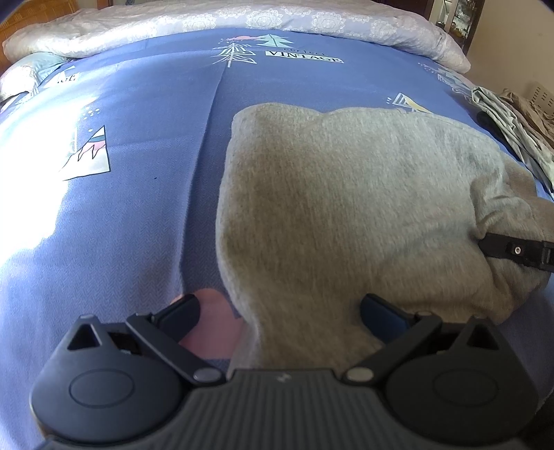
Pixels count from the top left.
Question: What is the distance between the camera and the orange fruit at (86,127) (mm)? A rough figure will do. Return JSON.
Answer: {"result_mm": null}

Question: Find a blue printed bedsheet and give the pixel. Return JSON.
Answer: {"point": [145, 138]}

